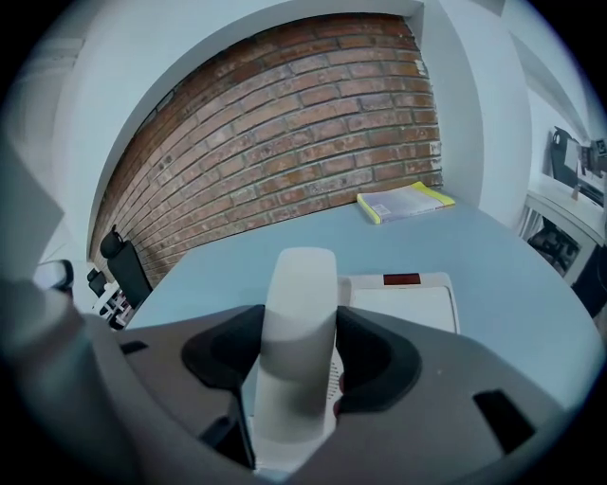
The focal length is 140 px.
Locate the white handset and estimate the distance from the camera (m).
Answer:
(296, 332), 0.076 m

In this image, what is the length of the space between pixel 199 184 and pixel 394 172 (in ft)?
2.489

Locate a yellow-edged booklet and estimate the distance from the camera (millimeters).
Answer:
(403, 203), 364 millimeters

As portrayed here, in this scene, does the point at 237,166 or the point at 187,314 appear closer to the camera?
the point at 187,314

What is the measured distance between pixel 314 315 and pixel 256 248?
1.335ft

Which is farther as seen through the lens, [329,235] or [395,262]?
[329,235]

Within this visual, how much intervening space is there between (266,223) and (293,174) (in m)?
0.224

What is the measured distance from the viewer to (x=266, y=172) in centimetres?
47.5

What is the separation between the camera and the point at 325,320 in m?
0.080

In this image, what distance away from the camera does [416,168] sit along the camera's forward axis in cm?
41.3

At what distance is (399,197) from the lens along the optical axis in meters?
0.399

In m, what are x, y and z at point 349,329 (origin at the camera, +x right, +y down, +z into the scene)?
(0.025, 0.050, 0.069)

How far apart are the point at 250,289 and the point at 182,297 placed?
0.875ft

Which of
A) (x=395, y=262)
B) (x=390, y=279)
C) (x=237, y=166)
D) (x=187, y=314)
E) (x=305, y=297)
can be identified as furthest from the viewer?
(x=237, y=166)

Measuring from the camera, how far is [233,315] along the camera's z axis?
6.7 cm

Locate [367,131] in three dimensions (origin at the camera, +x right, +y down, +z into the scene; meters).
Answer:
(0.207, -0.346, 0.376)

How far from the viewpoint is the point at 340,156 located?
43.0 centimetres

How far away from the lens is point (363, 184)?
0.471m

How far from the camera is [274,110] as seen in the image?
14.26 inches
